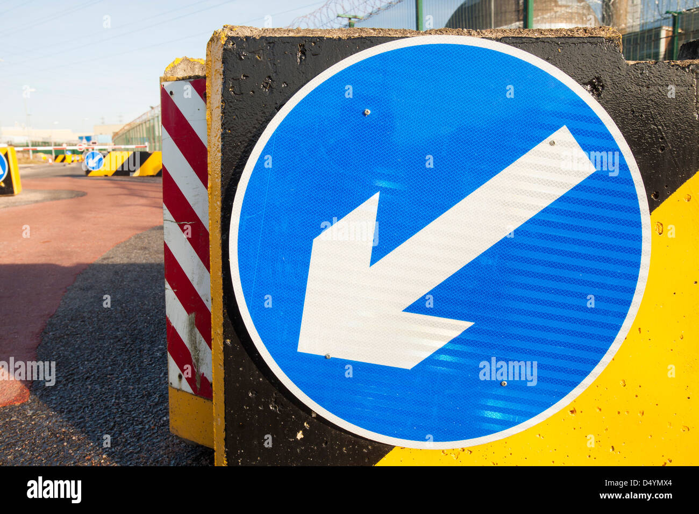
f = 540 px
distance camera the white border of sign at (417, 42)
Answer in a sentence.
From the lens, the white border of sign at (417, 42) is about 0.760 meters away.
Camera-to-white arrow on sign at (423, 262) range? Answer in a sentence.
The white arrow on sign at (423, 262) lies at roughly 0.768 meters from the camera.
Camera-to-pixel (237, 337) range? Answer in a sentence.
From where the picture was taken, pixel (237, 337) is about 0.801 meters away.
